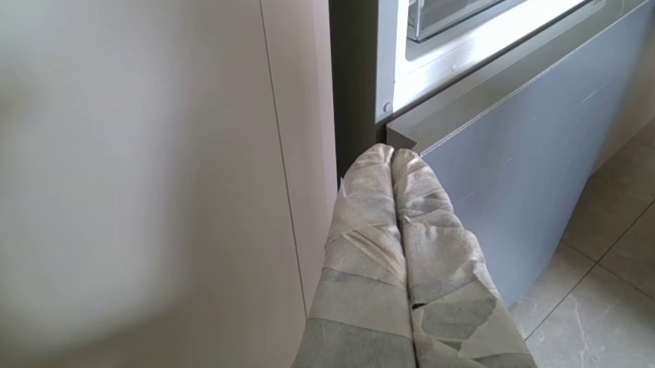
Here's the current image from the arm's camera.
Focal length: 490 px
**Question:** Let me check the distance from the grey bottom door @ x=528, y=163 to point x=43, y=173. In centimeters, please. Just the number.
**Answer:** 60.6

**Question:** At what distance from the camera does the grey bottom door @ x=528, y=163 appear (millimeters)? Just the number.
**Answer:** 708

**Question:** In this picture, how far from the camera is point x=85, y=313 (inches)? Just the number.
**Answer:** 16.3

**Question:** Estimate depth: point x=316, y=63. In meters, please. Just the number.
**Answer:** 0.444

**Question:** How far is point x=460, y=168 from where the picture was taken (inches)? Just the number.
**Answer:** 21.9

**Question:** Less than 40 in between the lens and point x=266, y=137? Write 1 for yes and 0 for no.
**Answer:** 1

